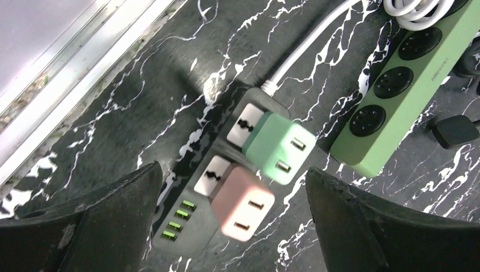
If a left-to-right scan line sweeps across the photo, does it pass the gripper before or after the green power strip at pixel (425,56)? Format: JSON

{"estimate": "before"}

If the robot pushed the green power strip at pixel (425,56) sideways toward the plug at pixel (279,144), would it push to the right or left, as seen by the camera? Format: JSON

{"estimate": "left"}

